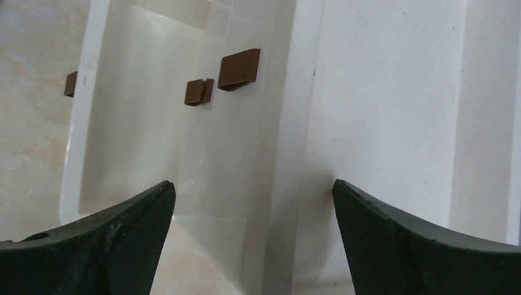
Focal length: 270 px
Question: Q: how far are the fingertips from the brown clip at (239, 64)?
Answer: About 0.074 m.

